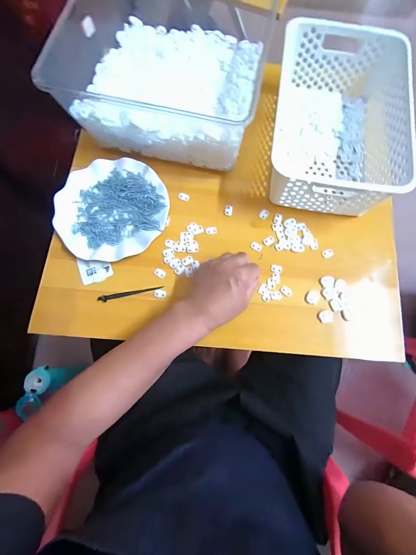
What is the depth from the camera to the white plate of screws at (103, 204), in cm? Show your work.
Edge pixels: (54, 208), (169, 208)
True size parallel to the image plane ≈ 19.9 cm
Size in pixels = 169 − 54 = 115 px
Focal length ≈ 260 px
Distance from the camera = focal length × true size / size in pixels = 260 × 19.9 / 115 = 45.0 cm
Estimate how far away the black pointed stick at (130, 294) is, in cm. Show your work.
Edge pixels: (96, 300), (161, 289)
True size parallel to the image plane ≈ 10.7 cm
Size in pixels = √((161 − 96)² + (300 − 289)²) = 66 px
Distance from the camera = focal length × true size / size in pixels = 260 × 10.7 / 66 = 42.2 cm
